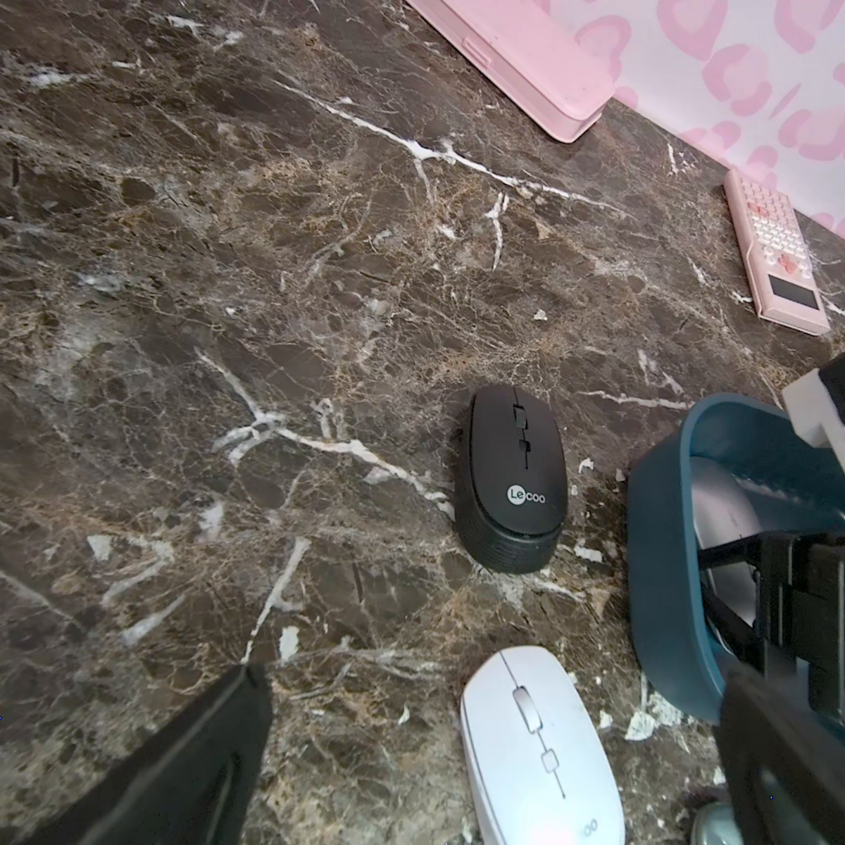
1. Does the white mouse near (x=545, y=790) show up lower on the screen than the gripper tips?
yes
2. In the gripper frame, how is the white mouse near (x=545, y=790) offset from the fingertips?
right: 2.2 cm; down: 12.1 cm; forward: 4.4 cm
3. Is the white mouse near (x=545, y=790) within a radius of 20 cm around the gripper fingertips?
yes
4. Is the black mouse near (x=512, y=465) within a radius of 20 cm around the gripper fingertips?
yes
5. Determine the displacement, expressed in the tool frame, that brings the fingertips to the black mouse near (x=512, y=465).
right: 1.1 cm; down: 3.8 cm; forward: 14.1 cm
